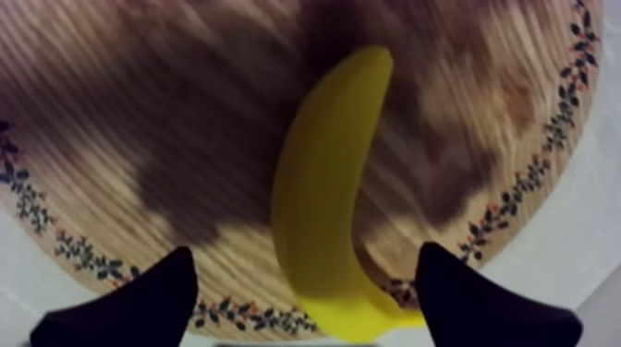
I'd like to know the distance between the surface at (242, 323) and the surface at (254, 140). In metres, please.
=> 0.103
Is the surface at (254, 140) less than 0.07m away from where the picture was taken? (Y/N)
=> N
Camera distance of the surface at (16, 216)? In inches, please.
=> 4.9
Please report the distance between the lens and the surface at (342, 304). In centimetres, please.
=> 14.3
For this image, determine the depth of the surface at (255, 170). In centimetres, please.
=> 14.5
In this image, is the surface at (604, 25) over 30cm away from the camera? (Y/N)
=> N
